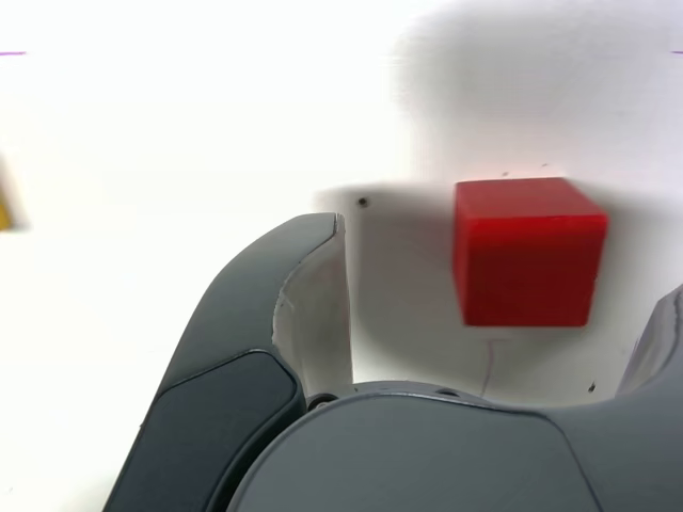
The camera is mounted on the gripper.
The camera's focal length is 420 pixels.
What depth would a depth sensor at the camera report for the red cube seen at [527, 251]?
12.9 cm, roughly.
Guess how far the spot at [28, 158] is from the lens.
18.5 cm.
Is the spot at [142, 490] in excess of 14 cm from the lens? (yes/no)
No
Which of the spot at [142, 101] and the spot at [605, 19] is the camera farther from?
The spot at [142, 101] is more distant.
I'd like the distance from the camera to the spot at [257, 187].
Depth: 17.5 cm.
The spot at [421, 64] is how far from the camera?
14.6 cm, roughly.
